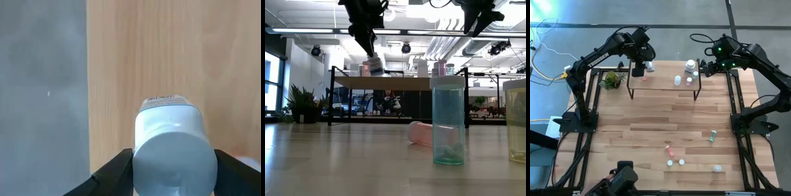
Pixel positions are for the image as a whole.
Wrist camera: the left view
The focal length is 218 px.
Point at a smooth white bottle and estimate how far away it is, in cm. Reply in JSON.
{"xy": [171, 157], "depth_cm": 9.5}
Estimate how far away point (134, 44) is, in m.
0.21
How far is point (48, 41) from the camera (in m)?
1.13
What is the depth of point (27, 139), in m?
1.13
